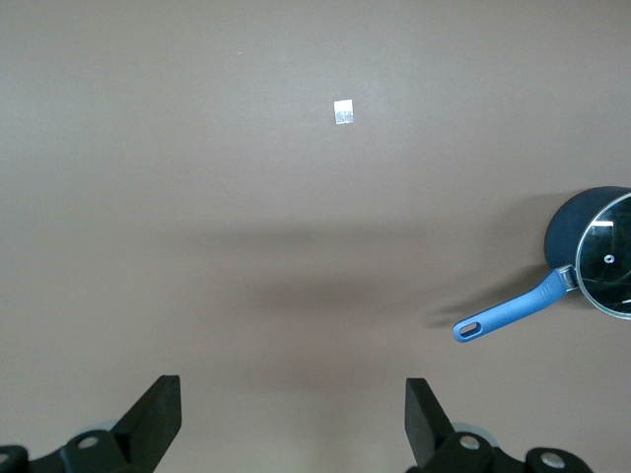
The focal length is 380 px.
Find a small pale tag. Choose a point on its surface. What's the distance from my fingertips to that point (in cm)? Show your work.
Where the fingertips would meet: pixel (294, 385), depth ≈ 16.4 cm
Small pale tag: pixel (343, 112), depth ≈ 52.2 cm
Forward = object depth - fingertip depth = 52.2 - 16.4 = 35.8 cm
Right of the fingertips ≈ 4.5 cm
Down from the fingertips ≈ -23.7 cm
Distance = sqrt(forward^2 + right^2 + down^2) = sqrt(35.8^2 + 4.5^2 + (-23.7)^2) = 43.2 cm
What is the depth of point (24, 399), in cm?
63.9
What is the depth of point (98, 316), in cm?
60.0
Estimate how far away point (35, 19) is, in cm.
50.2
